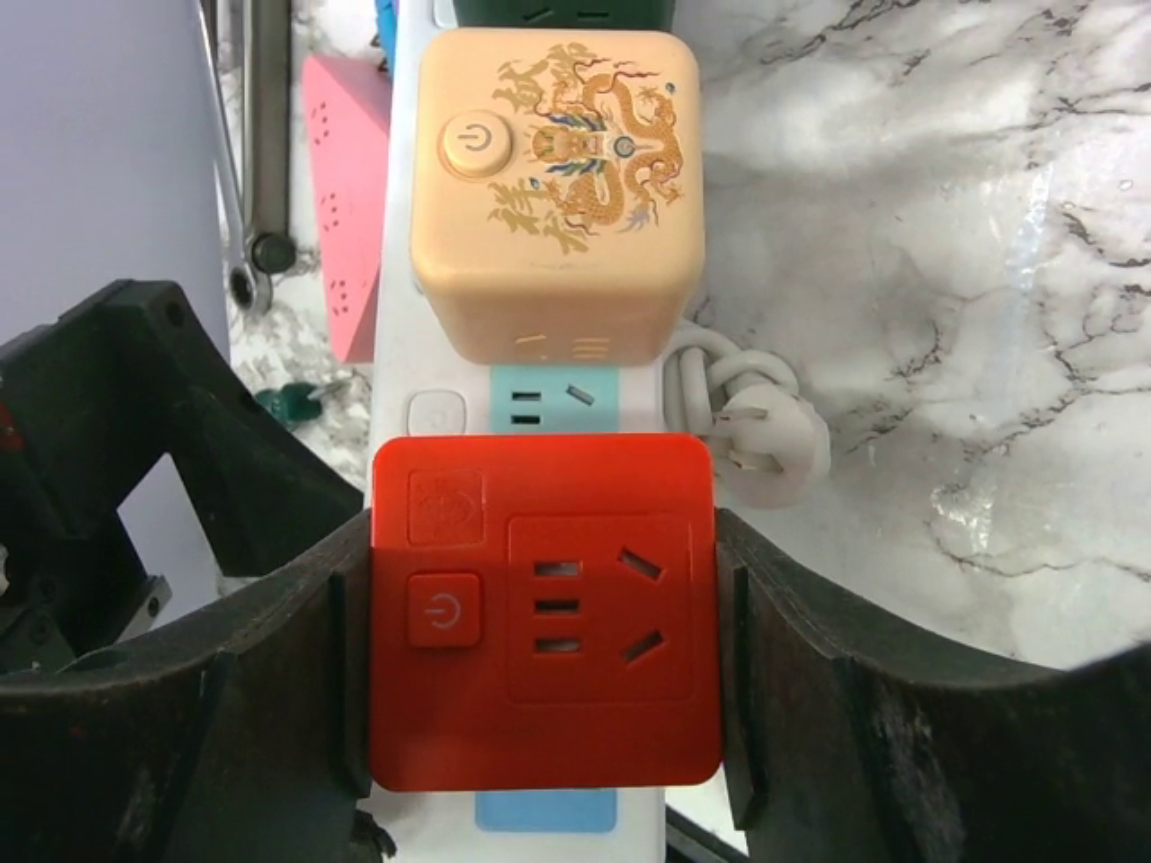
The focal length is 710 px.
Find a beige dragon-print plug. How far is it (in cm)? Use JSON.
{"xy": [558, 193], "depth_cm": 12.8}
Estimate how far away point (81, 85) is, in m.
0.48
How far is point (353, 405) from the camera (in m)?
0.42
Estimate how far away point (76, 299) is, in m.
0.50
